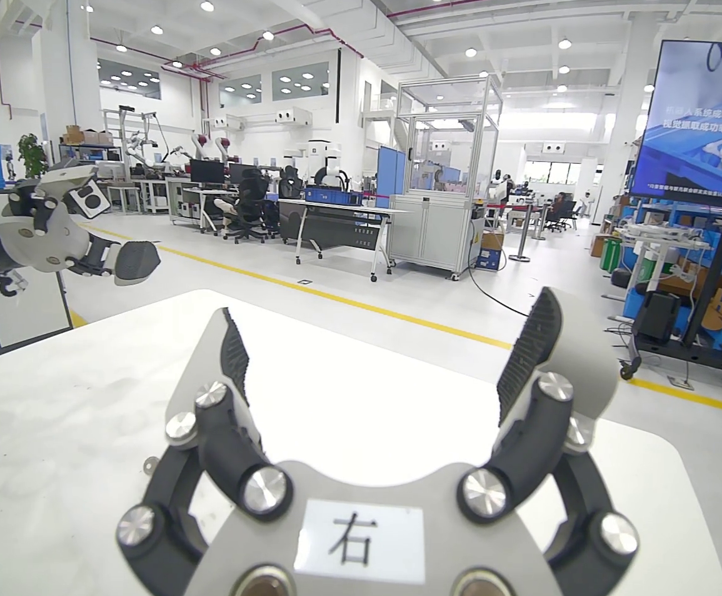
The range from the camera to the spot at (659, 386) is 5.3 ft.
The 3D distance between the spot at (85, 312) and the spot at (154, 85) comes to 21.4 ft.
The distance from the camera to the spot at (511, 79) is 19.0 ft.
The spot at (169, 279) is at a depth of 10.0 ft.
The range from the camera to the spot at (532, 129) is 19.0 ft.
